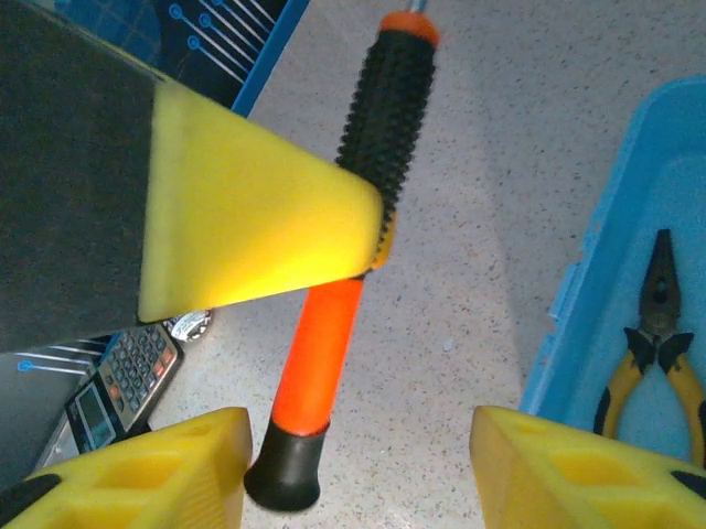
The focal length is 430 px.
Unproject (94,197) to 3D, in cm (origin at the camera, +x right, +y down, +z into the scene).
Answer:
(-3.6, -1.0, 6.0)

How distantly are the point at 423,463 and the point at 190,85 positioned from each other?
61.6 centimetres

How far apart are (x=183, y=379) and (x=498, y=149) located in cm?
44.5

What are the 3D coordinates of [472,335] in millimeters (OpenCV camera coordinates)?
(91, 52, 334)

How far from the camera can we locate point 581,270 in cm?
23.4

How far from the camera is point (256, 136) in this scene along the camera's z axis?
0.209 feet

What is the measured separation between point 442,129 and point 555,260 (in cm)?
17.4

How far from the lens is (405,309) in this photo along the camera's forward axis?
0.378 metres

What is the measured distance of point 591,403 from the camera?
26.8 centimetres

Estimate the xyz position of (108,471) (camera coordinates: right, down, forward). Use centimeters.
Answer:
(-3.8, 3.2, 6.7)

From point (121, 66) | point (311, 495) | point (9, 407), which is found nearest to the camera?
point (121, 66)

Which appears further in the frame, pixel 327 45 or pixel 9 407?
pixel 9 407

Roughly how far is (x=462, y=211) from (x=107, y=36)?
525mm

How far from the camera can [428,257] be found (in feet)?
1.248

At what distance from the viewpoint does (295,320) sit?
453 millimetres

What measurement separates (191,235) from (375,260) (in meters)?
0.033

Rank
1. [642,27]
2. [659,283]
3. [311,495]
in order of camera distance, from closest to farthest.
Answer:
[311,495], [659,283], [642,27]

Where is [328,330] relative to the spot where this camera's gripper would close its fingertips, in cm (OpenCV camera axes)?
(-0.6, -2.3, -1.0)

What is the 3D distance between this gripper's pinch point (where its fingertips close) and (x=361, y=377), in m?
0.296

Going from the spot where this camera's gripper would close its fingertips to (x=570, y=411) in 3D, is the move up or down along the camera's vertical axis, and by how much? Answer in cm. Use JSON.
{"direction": "down", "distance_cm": 5.7}

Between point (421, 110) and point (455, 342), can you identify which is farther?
point (455, 342)

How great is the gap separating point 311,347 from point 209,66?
69.8 cm

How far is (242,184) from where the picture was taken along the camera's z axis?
0.063 meters

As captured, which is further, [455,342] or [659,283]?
[455,342]

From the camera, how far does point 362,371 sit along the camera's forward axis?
0.383 metres

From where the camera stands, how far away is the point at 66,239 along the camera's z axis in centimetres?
6.0

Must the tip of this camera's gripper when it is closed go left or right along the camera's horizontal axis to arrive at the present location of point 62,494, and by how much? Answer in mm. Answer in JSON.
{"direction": "left", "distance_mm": 42}
